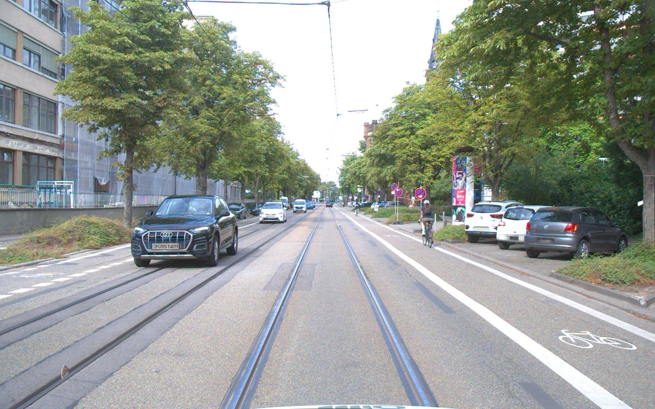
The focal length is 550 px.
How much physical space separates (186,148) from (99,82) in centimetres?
1189

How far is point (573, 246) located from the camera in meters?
14.9

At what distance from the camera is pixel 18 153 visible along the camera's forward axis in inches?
1523

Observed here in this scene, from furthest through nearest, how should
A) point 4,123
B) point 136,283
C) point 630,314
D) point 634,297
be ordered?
point 4,123 > point 136,283 > point 634,297 > point 630,314

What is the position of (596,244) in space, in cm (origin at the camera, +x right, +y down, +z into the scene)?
(748, 118, 1562)

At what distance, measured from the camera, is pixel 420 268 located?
1299 centimetres

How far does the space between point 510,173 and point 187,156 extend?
788 inches

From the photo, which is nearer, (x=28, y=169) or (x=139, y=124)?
(x=139, y=124)

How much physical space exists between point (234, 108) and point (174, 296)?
26.8 m

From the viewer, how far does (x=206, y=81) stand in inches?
1499

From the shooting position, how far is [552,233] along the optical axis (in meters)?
15.3

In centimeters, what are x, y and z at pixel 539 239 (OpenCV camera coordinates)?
(586, 104, 1561)

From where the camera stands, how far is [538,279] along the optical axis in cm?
1177

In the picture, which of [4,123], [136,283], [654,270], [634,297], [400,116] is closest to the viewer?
[634,297]

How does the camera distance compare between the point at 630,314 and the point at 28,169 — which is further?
the point at 28,169

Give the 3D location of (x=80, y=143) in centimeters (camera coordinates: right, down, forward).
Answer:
(-2051, -450, 4481)

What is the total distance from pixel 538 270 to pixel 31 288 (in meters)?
10.7

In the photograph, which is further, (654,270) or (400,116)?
(400,116)

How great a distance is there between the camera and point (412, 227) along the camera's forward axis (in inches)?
1376

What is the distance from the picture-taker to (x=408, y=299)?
8.78 metres

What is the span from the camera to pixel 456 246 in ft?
66.5

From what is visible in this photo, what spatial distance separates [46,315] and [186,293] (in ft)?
7.41

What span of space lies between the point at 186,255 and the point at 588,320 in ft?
28.8
